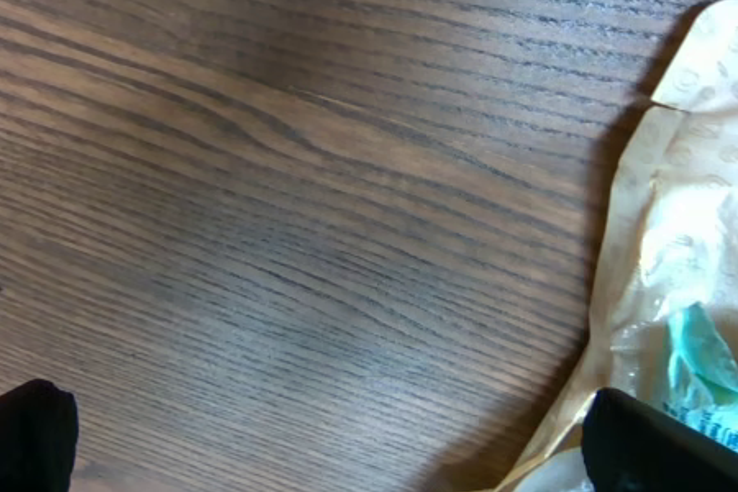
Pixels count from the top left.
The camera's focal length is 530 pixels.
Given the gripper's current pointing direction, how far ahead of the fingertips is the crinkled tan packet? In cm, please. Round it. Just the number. 6
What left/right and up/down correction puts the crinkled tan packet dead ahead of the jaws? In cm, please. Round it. right: 11; up: 2
